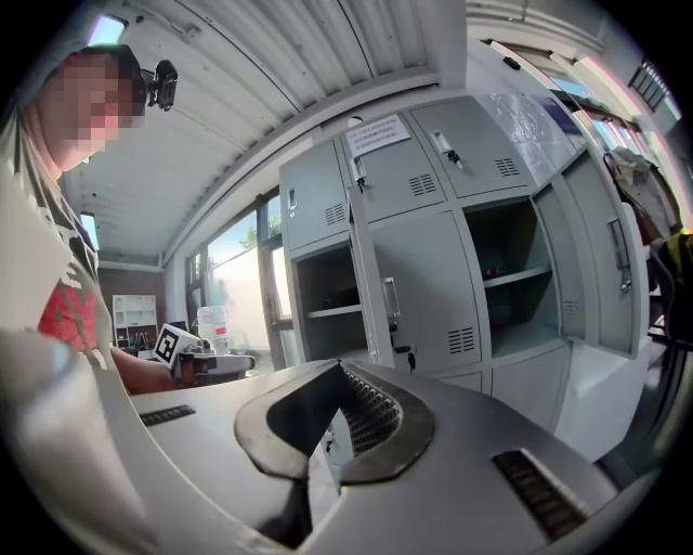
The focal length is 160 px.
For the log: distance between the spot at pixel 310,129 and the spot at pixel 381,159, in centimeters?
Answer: Close to 125.8 cm.
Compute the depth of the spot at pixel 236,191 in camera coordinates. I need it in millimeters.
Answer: 1572 mm, roughly.
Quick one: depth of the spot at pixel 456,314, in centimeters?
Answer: 37.1 cm, roughly.
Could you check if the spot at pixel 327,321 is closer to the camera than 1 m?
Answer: yep
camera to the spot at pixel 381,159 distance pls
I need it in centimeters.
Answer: 47.7 cm, roughly.
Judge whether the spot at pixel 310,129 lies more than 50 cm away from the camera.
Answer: yep
